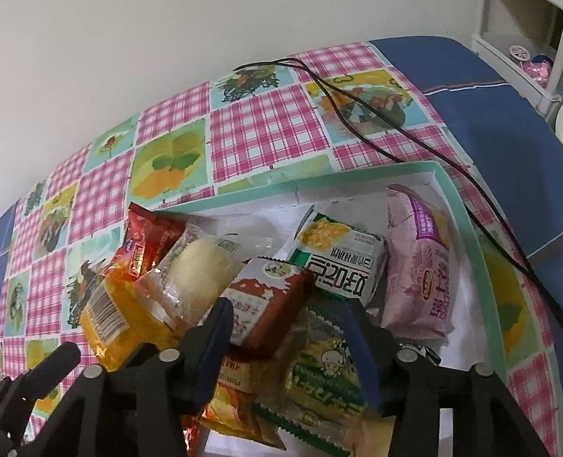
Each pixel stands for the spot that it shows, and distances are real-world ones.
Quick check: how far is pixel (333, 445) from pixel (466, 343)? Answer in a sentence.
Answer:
The Euclidean distance from pixel (333, 445) to pixel (466, 343) measures 11.5 cm.
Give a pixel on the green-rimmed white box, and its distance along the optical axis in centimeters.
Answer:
(462, 212), 16.9 cm
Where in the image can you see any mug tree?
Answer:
I can't tell, because I don't see any mug tree.
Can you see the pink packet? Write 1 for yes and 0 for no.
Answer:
1
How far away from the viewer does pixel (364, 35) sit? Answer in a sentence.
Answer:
The scene depth at pixel (364, 35) is 34.6 cm.
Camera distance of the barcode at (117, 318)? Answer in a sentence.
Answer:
Judging by eye, the barcode at (117, 318) is 14.1 cm from the camera.
